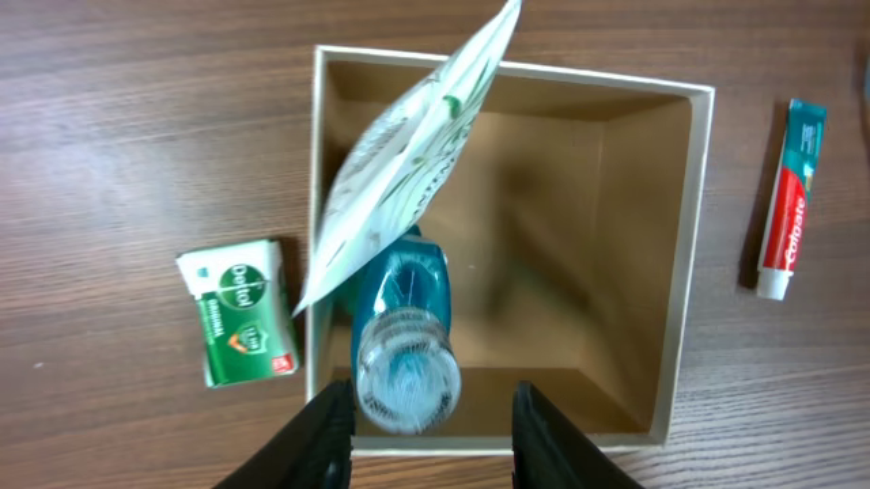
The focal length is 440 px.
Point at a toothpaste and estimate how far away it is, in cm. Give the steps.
Position in the image: (805, 131)
Endpoints: (770, 298), (809, 104)
Apparent size = √((809 - 770)² + (298 - 104)²) = 198 px
Real size ≈ 14.2 cm
Distance = focal length · real size / apparent size = 440 · 14.2 / 198 = 31.6 cm
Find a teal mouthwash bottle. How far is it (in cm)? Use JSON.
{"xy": [405, 368], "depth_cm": 12.8}
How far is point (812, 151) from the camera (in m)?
0.313
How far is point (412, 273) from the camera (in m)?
0.171
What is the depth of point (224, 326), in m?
0.266
